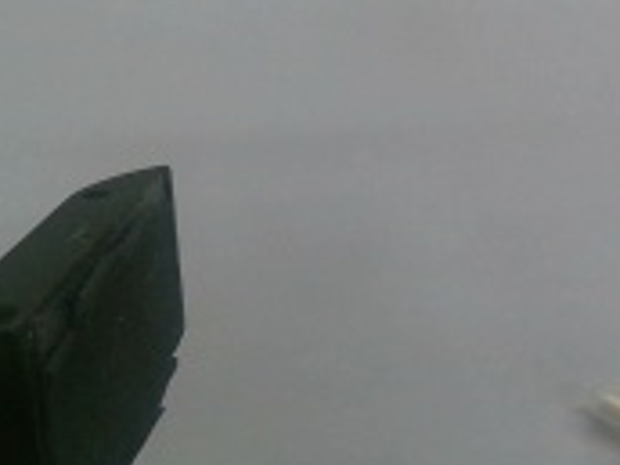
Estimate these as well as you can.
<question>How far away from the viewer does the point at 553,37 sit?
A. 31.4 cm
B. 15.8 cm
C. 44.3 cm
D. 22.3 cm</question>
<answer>D</answer>
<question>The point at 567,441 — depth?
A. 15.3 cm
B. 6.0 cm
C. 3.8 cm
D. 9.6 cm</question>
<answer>A</answer>
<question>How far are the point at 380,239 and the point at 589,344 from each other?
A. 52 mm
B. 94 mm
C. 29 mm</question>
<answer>A</answer>
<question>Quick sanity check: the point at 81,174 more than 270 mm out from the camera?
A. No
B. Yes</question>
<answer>A</answer>
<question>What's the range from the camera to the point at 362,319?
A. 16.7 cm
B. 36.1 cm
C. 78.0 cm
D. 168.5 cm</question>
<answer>A</answer>
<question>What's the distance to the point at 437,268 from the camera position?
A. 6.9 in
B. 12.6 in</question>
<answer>A</answer>
